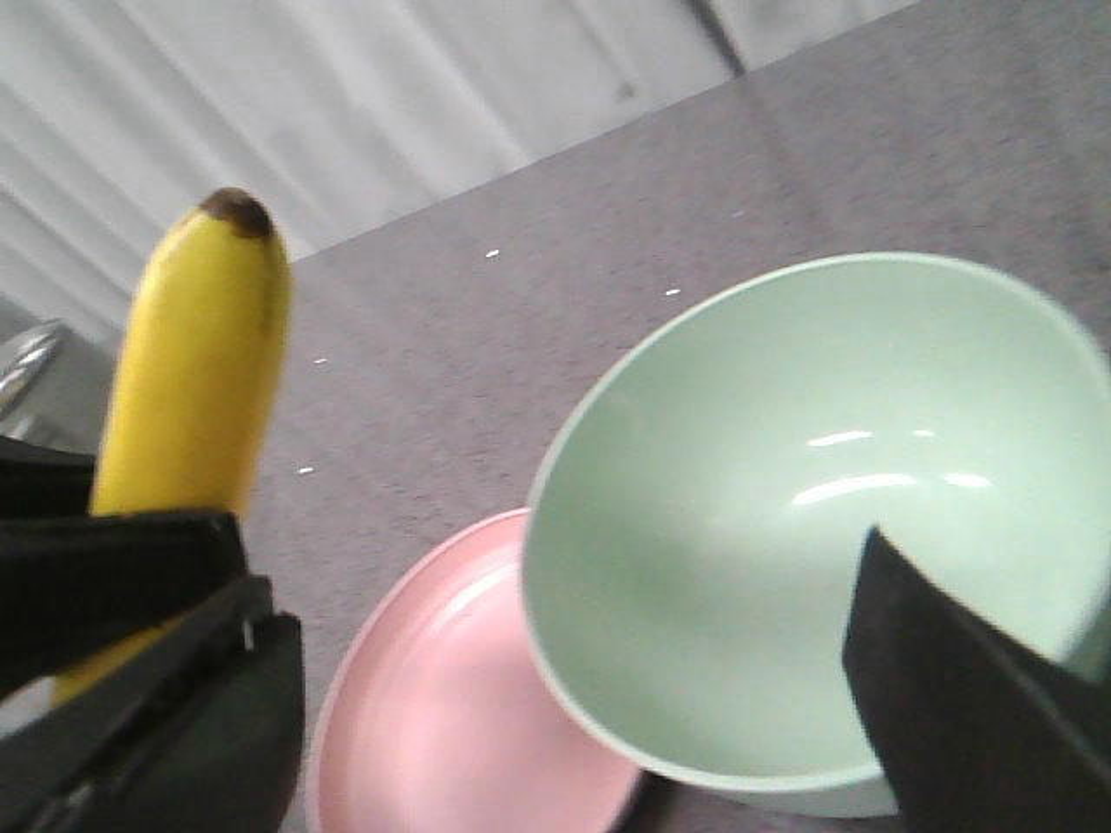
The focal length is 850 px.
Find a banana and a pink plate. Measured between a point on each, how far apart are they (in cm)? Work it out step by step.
Banana: at (198, 368), depth ≈ 18.0 cm
Pink plate: at (445, 736), depth ≈ 41.2 cm
Offset across the image ≈ 17.1 cm
Depth offset = 41.2 − 18.0 = 23.2 cm
Distance = √(offset across the image² + depth offset²) = √(17.1² + 23.2²) = 28.8 cm
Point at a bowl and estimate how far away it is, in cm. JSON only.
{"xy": [912, 394], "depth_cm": 33.6}
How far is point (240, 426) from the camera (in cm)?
18.9
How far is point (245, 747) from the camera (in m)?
0.100
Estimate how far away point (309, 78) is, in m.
0.833
